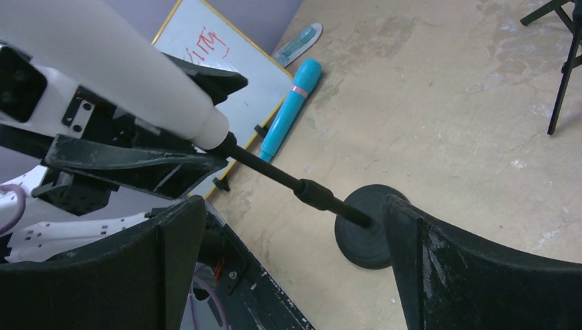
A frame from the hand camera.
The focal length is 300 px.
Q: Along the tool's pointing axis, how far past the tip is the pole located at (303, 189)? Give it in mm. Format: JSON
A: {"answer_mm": 84}
